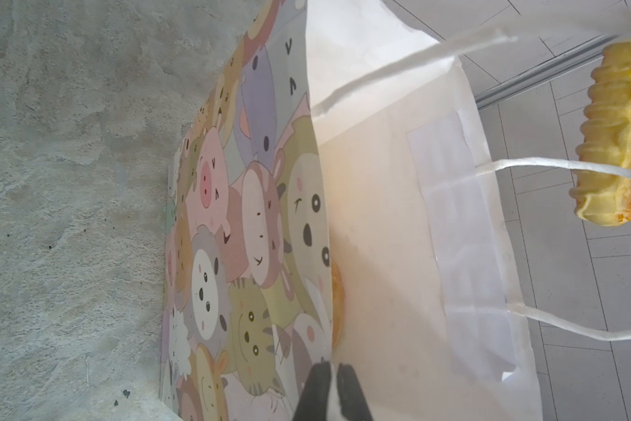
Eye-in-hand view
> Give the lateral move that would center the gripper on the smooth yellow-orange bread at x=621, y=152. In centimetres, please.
23.8 right
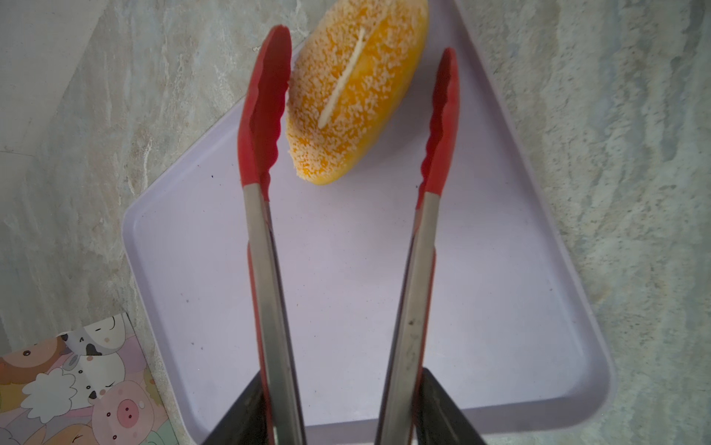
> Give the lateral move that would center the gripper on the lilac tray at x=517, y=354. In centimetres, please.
10.8 right
